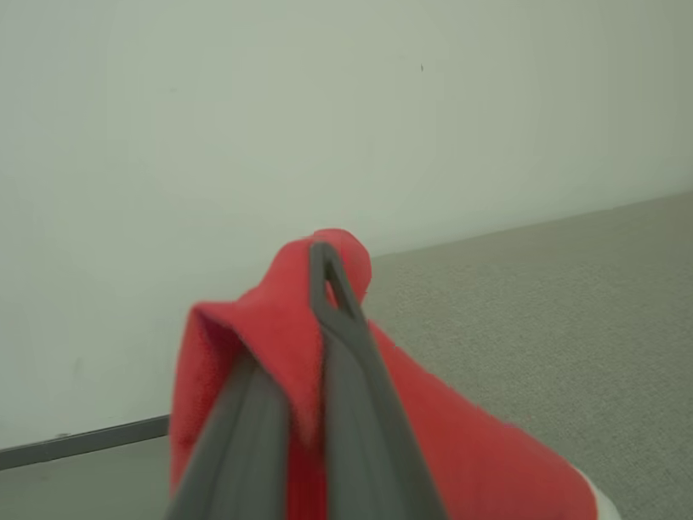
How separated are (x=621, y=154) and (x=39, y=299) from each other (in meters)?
0.904

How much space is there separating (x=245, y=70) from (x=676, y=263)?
52.2cm

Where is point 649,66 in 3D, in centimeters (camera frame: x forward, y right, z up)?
(63.6, 43.1, 27.7)

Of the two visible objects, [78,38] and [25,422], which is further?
[25,422]

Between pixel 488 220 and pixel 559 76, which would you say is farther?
pixel 488 220

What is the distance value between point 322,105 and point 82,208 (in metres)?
0.347

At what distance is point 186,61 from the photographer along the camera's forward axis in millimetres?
467

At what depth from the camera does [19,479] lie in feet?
2.103

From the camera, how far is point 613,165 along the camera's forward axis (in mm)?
705

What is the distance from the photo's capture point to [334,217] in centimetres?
61.9

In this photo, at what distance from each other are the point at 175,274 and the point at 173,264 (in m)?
0.017

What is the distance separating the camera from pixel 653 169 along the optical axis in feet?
2.408

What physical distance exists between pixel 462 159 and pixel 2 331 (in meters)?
0.721

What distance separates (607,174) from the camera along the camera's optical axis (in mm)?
711

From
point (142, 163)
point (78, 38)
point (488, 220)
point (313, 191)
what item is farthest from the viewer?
point (488, 220)

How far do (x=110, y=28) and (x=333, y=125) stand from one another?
0.956ft

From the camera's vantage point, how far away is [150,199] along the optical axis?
531mm

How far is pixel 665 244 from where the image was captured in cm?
52.0

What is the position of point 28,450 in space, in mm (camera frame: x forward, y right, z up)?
(652, -541, -329)

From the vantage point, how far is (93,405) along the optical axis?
654mm

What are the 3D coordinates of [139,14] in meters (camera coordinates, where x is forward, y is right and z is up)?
(0.430, -0.232, 0.278)

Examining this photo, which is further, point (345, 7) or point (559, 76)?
point (559, 76)

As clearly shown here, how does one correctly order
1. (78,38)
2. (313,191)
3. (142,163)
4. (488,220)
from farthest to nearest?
1. (488,220)
2. (313,191)
3. (142,163)
4. (78,38)
